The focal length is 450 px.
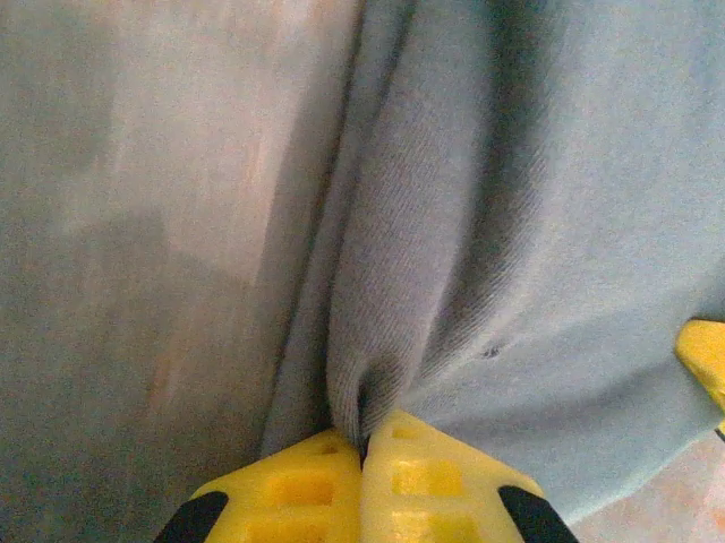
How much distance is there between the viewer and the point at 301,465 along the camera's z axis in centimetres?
7.1

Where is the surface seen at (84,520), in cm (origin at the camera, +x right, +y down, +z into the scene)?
(-4.2, 3.8, 6.8)

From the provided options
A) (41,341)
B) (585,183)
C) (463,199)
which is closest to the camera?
(41,341)

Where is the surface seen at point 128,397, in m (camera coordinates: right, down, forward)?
(-0.034, 0.019, 0.067)

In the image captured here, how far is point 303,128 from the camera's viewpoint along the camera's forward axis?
70 millimetres

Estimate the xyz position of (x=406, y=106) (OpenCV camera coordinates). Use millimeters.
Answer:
(8, -27, 72)

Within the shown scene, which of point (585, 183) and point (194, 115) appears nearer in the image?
point (194, 115)

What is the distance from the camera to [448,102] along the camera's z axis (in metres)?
0.075

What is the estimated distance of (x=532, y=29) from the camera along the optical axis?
0.255ft

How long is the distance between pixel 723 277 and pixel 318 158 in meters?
0.187

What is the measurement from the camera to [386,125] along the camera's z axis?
0.236 ft

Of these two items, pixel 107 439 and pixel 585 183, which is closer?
pixel 107 439

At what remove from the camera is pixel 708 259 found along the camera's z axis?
0.526 feet

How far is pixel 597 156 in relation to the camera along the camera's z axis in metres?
0.105

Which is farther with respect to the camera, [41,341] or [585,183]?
[585,183]

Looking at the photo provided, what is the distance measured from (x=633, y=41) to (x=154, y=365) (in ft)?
0.396

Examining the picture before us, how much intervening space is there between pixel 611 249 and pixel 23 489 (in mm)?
137

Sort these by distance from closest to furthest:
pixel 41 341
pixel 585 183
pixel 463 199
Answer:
pixel 41 341 < pixel 463 199 < pixel 585 183

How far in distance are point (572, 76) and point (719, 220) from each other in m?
0.109

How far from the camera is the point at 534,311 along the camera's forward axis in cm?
11.1

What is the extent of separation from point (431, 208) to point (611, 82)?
0.059 metres

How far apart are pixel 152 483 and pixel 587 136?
111 millimetres

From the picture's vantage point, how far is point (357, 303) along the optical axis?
76 millimetres
